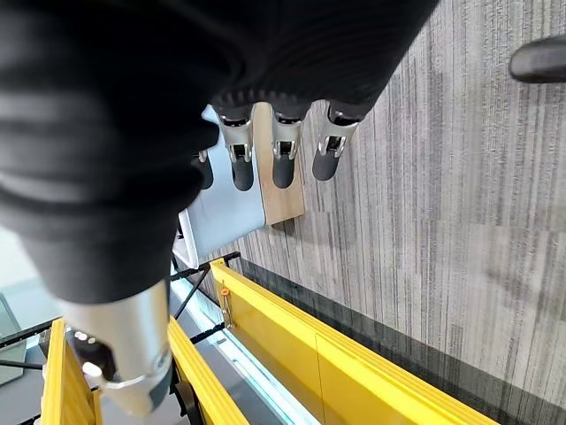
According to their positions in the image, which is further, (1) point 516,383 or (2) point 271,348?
(2) point 271,348

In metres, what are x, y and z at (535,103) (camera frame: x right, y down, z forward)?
(0.401, -0.185, 0.416)

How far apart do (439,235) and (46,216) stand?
2.219 feet

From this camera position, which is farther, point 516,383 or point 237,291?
point 237,291

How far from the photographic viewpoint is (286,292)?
111.8 cm

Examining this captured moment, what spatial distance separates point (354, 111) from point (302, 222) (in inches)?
31.53

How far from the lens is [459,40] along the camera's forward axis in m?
0.456

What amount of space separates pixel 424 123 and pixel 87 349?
2.063 ft

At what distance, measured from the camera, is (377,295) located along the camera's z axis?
0.776 metres

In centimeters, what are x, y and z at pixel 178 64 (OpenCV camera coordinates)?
(-1.7, -3.0, 5.3)

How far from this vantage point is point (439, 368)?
0.694 metres

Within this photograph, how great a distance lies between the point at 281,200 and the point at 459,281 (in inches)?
18.46

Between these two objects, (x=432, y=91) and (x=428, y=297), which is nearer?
(x=432, y=91)

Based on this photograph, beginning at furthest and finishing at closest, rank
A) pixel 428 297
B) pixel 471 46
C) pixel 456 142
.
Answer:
pixel 428 297, pixel 456 142, pixel 471 46

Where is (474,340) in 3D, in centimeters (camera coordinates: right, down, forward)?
(44.4, 24.7, 60.5)

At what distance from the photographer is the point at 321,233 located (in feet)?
2.821

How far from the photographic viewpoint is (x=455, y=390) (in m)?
0.679

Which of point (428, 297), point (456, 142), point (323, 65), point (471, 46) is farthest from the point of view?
point (428, 297)

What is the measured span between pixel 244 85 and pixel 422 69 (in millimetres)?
581

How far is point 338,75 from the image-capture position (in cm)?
7.7

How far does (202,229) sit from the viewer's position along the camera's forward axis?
664mm

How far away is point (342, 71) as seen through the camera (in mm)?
76

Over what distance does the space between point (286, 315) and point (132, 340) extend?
0.783 metres
